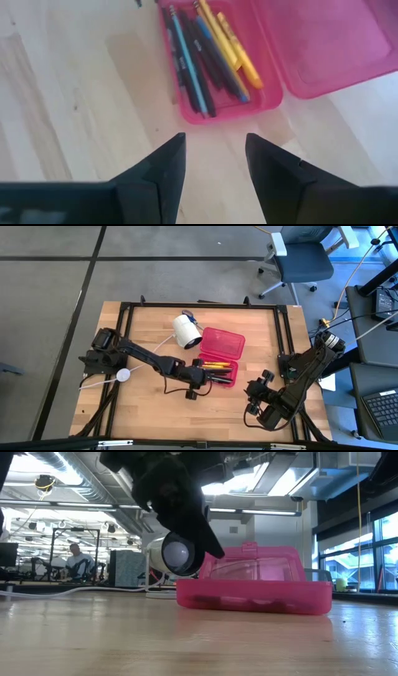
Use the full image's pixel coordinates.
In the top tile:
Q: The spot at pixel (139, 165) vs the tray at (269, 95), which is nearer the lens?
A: the spot at pixel (139, 165)
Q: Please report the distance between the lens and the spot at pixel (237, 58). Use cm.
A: 30.7 centimetres
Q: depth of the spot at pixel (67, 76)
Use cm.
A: 26.3 centimetres
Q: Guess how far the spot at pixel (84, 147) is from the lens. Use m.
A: 0.242 metres
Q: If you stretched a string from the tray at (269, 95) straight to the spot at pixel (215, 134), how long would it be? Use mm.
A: 103 millimetres
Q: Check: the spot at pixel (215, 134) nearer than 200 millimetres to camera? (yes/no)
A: no
